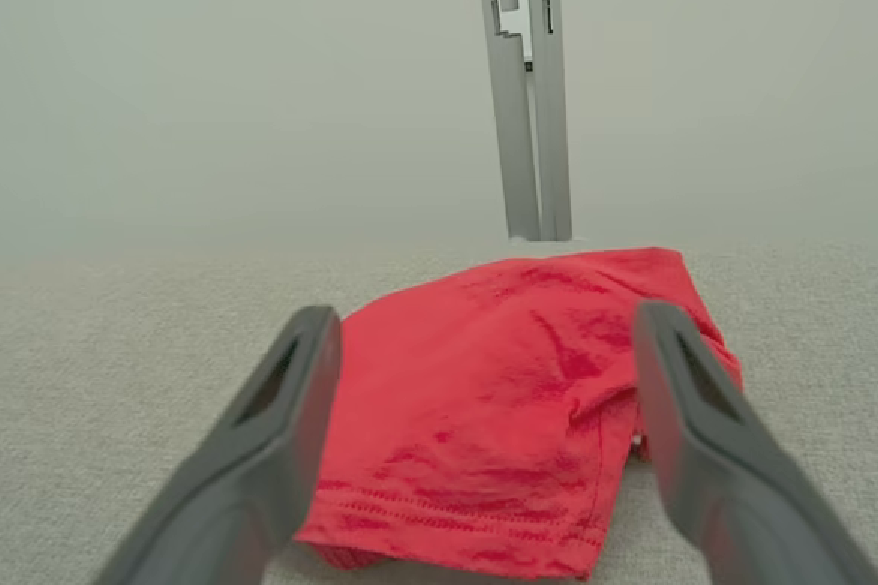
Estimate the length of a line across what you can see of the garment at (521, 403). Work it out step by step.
True size ≈ 12.4 cm
Endpoints: (512, 578), (530, 258)
Size in pixels = √((530 - 512)² + (578 - 258)²) = 321 px
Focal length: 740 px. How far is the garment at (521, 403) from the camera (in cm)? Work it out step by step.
Depth = focal length × true size / size in pixels = 740 × 12.4 / 321 = 28.6 cm
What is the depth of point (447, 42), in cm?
79.0
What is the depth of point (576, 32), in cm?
74.4
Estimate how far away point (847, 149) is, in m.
0.726
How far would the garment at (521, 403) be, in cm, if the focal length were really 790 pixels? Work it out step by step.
Depth = focal length × true size / size in pixels = 790 × 12.4 / 321 = 30.5 cm
